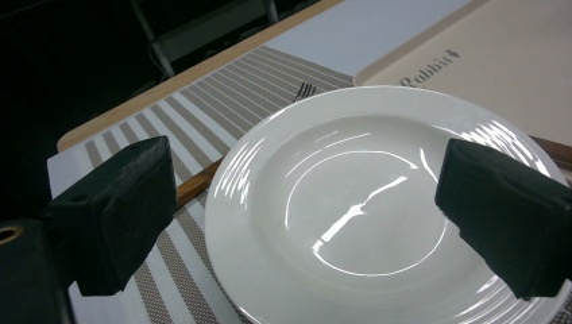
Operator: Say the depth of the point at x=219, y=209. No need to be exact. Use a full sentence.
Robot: The estimated depth of the point at x=219, y=209 from the camera is 20 cm.
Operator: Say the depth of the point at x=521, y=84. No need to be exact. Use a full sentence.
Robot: The estimated depth of the point at x=521, y=84 from the camera is 26 cm.
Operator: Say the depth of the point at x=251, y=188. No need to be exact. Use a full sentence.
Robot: The estimated depth of the point at x=251, y=188 from the camera is 21 cm.
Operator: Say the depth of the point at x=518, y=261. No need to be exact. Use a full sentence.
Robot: The estimated depth of the point at x=518, y=261 from the camera is 7 cm.
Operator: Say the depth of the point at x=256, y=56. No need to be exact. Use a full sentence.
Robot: The estimated depth of the point at x=256, y=56 from the camera is 44 cm.
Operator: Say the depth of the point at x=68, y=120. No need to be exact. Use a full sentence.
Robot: The estimated depth of the point at x=68, y=120 from the camera is 126 cm.
